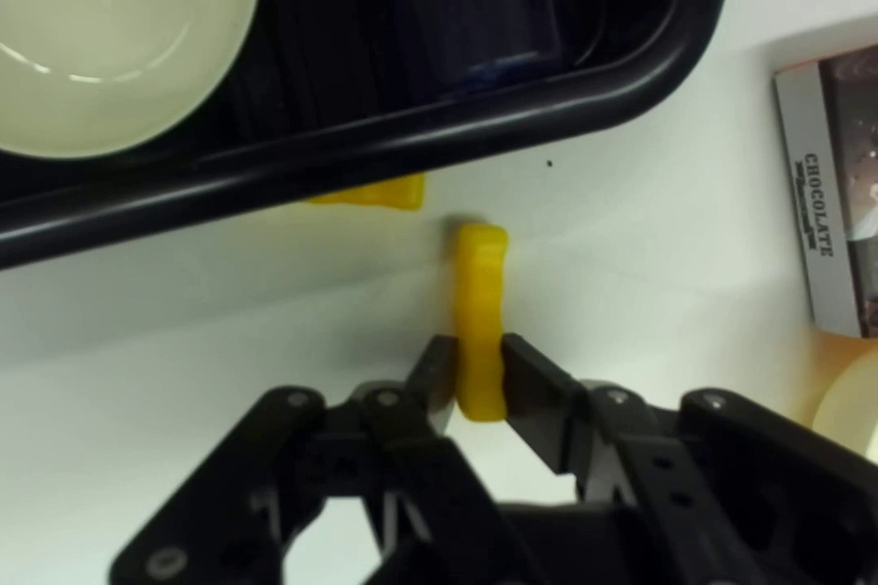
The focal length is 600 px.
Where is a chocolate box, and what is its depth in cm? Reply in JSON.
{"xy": [837, 202], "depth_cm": 15.2}
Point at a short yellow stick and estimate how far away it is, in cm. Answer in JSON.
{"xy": [480, 293], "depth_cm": 15.7}
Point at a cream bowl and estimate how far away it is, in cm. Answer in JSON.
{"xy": [58, 73], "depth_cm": 14.4}
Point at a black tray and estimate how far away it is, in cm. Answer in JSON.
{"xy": [293, 172], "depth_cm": 13.2}
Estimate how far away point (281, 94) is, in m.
0.155
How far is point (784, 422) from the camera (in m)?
0.116
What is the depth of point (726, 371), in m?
0.176
